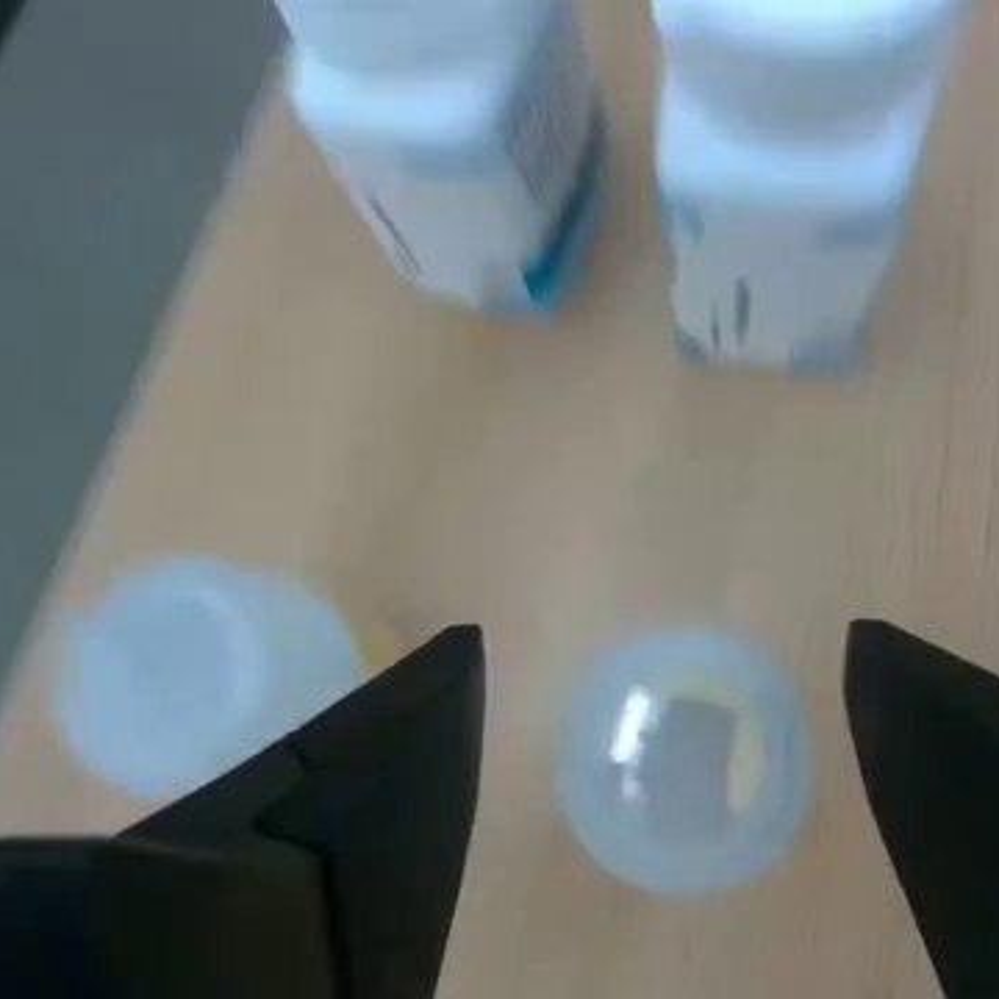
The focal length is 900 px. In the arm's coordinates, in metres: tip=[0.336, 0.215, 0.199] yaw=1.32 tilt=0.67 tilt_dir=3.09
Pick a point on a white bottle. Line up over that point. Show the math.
White bottle: pixel (439, 84)
Where the gripper would land: (663, 666)
Error right in the image ≈ -0.030 m
Error up in the image ≈ 0.084 m
Image right, in the arm's axes = (cos(yaw), sin(yaw)) = (cos(1.32), sin(1.32)) = (0.248, 0.969)
Image up, in the arm's axes = (-sin(yaw), cos(yaw)) = (-0.969, 0.248)
Move = error right × image right + error up × image up = -0.030 × (0.248, 0.969) + 0.084 × (-0.969, 0.248) = (-0.089, -0.008) m
Target = tip + move = (0.336, 0.215) + (-0.089, -0.008) = (0.247, 0.207) m
Distance to move = √((-0.089)² + (-0.008)²) = 0.089 m
Already lined up (within 0.02 m)? 0.089 ≥ 0.02, so no
